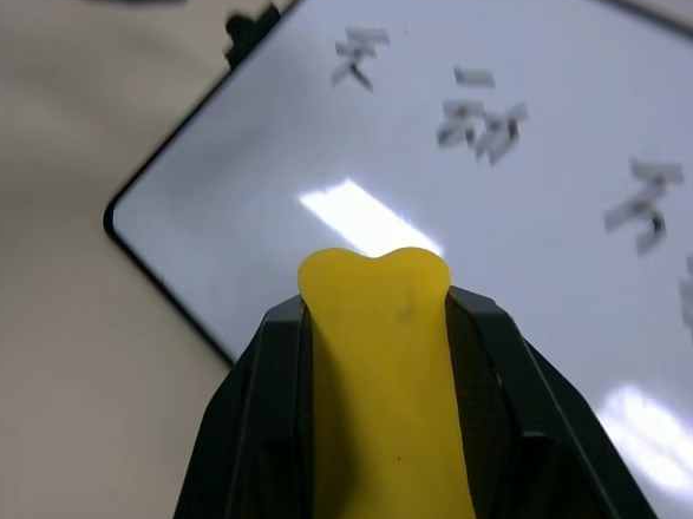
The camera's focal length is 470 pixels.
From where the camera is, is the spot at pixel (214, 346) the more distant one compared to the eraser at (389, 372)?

yep

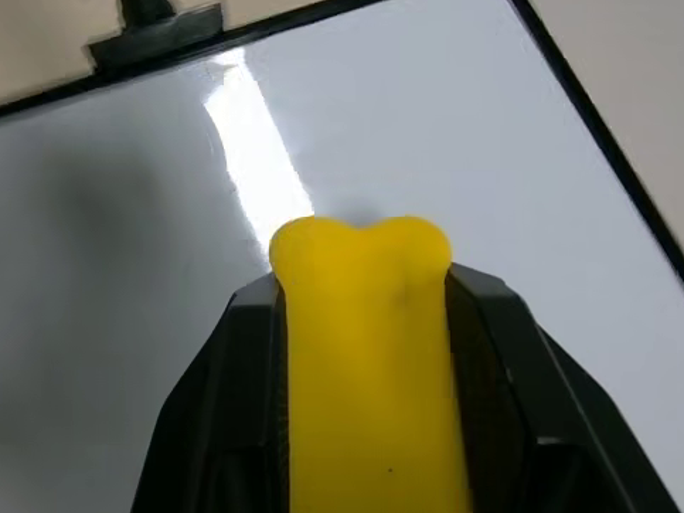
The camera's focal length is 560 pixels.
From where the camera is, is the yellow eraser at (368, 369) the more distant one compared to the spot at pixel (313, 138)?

nope

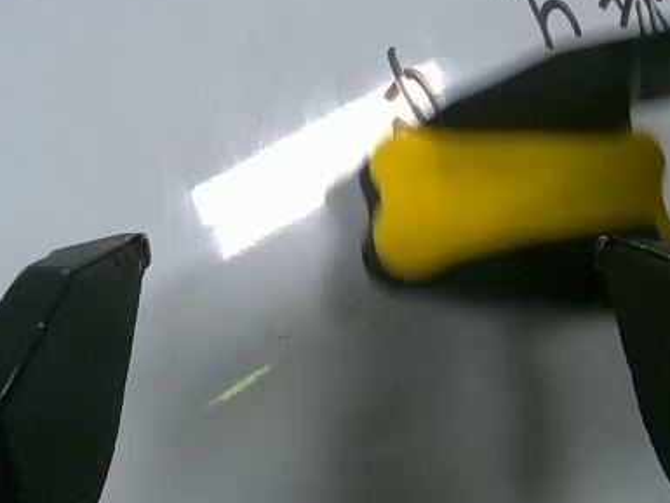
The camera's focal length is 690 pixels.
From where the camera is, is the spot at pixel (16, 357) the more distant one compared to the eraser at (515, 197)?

nope

